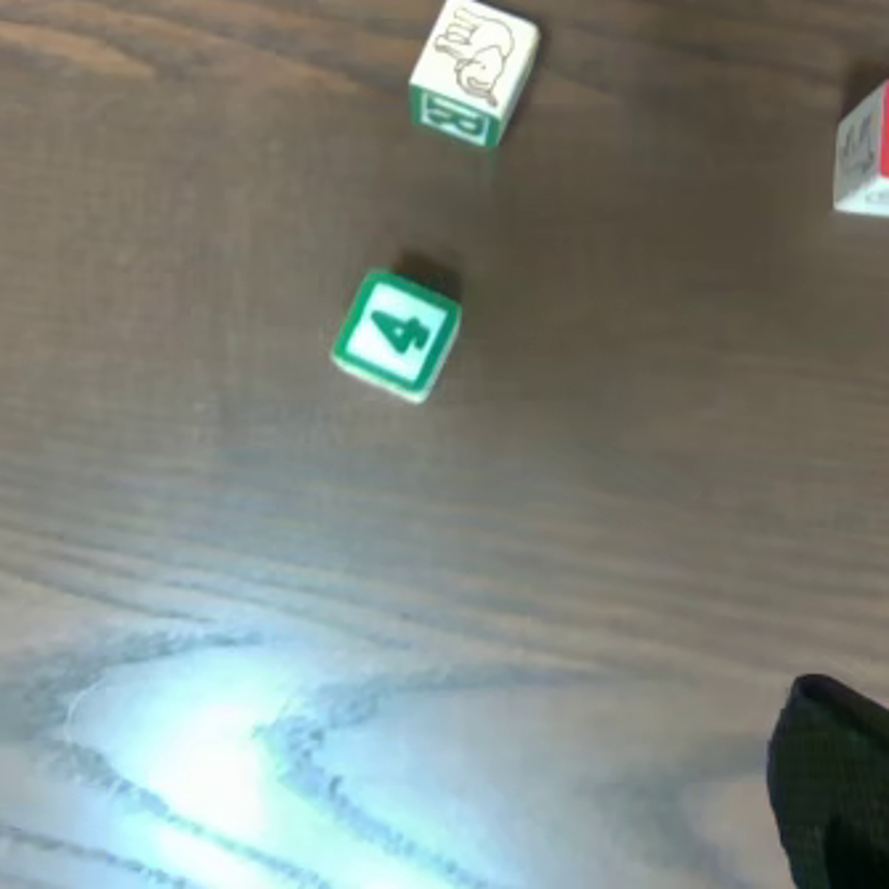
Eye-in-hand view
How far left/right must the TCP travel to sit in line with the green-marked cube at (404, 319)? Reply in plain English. 11 millimetres to the right, more or less.
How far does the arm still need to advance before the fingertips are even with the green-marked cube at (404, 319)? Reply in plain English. 166 millimetres from the fingertips.
